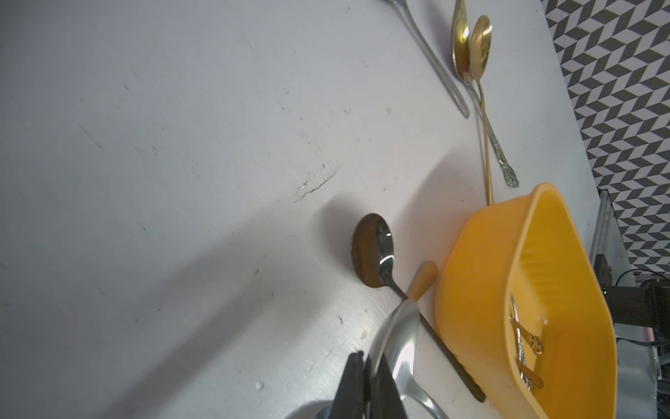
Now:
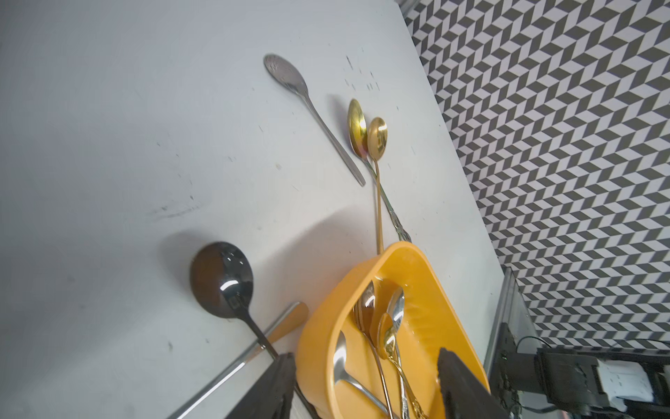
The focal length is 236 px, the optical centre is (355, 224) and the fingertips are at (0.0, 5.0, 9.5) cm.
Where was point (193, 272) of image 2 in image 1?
[352, 250]
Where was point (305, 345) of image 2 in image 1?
[453, 306]
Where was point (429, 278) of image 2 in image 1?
[564, 223]
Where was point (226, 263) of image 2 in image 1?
[381, 239]
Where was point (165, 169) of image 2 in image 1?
[296, 138]
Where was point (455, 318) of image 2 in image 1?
[588, 264]
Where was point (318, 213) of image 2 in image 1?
[430, 160]
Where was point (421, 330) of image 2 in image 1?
[533, 274]
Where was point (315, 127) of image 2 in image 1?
[414, 47]
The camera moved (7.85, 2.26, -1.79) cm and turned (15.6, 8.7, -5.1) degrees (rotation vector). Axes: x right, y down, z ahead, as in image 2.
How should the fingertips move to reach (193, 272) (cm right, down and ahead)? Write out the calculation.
In image 1: (352, 250)
Lens distortion: small
With the camera's turn undone = (352, 250) rotated by (-15.6, -8.7, 5.1) degrees = (309, 318)
Shift in x = 309 - 193 = 116 px
Pixels from centre = 309 - 355 = -46 px
Depth = (focal length * move right - pixels from centre * move ahead) / shift = (236 * 7.85 - (-46) * (-1.79)) / 116 = (1852.6 - 82.34) / 116 = 1770.26 / 116 = 15.3 cm
Right of the camera ~ -10.6 cm
Down from the camera ~ 2.9 cm
Offset = (right, down, depth) - fingertips = (-10.6, 2.9, 15.3) - (0.0, 5.0, 9.5) = (-10.6, -2.1, 5.8) cm
Between the fingers? no
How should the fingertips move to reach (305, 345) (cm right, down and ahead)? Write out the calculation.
In image 1: (453, 306)
Lens distortion: small
With the camera's turn undone = (453, 306) rotated by (-15.6, -8.7, 5.1) degrees = (413, 389)
Shift in x = 413 - 305 = 108 px
Pixels from centre = 413 - 355 = 58 px
Depth = (focal length * move right - pixels from centre * move ahead) / shift = (236 * 7.85 - 58 * (-1.79)) / 108 = (1852.6 - (-103.82)) / 108 = 1956.42 / 108 = 18.1 cm
Right of the camera ~ -3.9 cm
Down from the camera ~ 8.7 cm
Offset = (right, down, depth) - fingertips = (-3.9, 8.7, 18.1) - (0.0, 5.0, 9.5) = (-3.9, 3.7, 8.6) cm
Between the fingers? no
